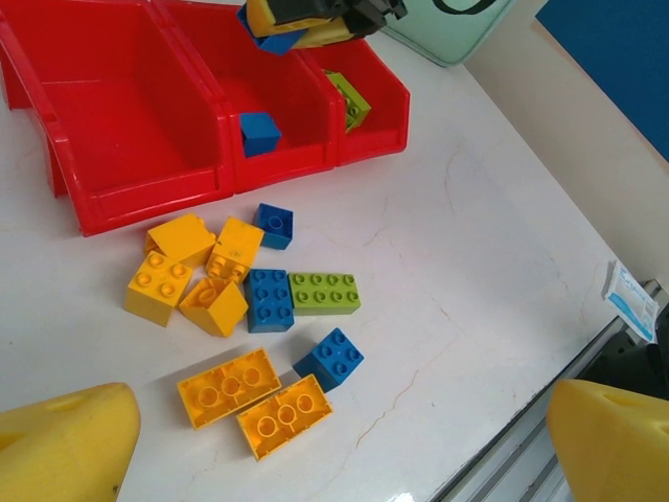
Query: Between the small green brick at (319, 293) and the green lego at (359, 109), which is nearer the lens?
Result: Should be the small green brick.
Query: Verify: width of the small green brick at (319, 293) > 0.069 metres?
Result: nope
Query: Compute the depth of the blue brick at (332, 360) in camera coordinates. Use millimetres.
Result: 300 millimetres or so.
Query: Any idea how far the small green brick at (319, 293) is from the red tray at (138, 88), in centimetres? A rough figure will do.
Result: That's roughly 27 centimetres.
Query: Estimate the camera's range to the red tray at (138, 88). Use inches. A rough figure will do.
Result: About 16 inches.
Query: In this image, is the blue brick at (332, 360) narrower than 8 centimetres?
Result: yep
